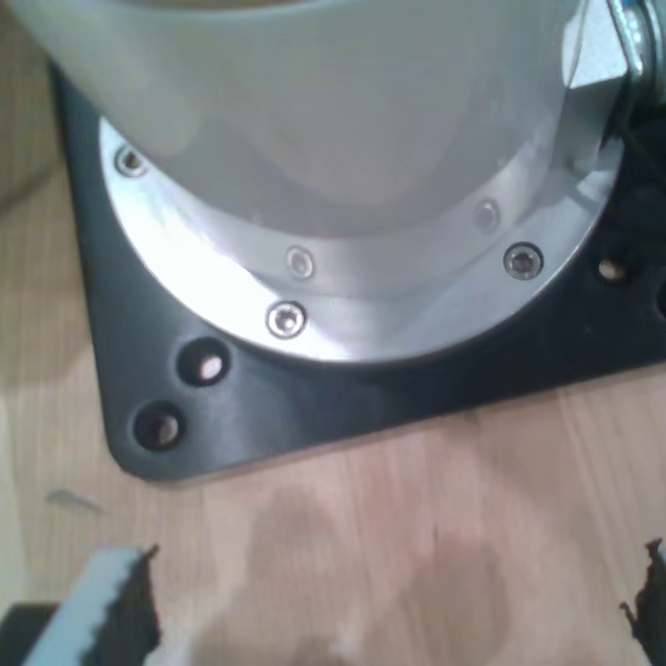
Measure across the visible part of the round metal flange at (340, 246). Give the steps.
Actual size ≈ 10.0 cm
Endpoints: (128, 238), (573, 256)
Apparent size = √((573 − 128)² + (256 − 238)²) = 445 px
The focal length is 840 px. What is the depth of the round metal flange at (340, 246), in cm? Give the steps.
Distance = focal length × actual size / apparent size = 840 × 10.0 / 445 = 18.9 cm
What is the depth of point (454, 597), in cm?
18.7
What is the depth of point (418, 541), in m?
0.190
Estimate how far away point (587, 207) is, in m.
0.190
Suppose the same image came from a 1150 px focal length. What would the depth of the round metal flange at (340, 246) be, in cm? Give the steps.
Distance = focal length × actual size / apparent size = 1150 × 10.0 / 445 = 25.8 cm
